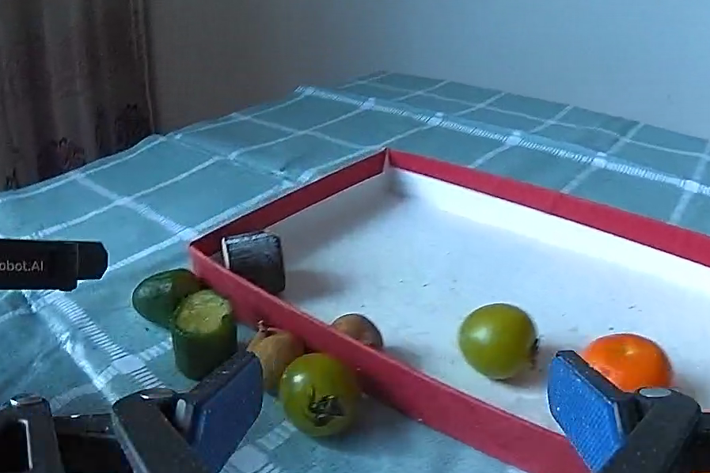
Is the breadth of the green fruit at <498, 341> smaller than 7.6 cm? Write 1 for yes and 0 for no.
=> 1
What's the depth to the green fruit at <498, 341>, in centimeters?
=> 25 cm
